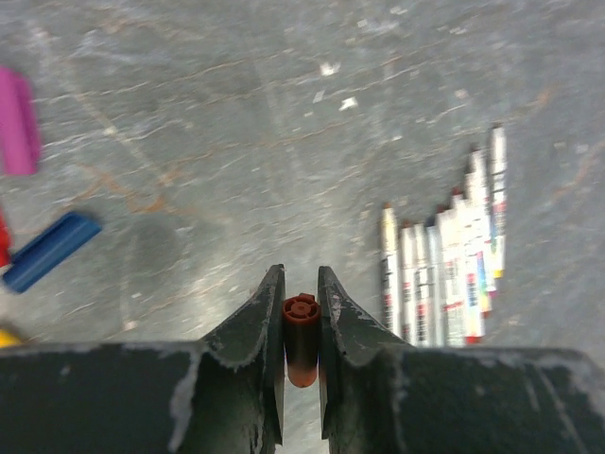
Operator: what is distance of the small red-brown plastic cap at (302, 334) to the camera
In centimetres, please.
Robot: 11.1
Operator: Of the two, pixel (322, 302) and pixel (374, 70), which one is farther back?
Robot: pixel (374, 70)
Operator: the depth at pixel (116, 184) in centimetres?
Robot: 17.2
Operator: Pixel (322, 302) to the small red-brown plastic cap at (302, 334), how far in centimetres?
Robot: 1.4
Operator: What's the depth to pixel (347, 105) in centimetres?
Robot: 23.4
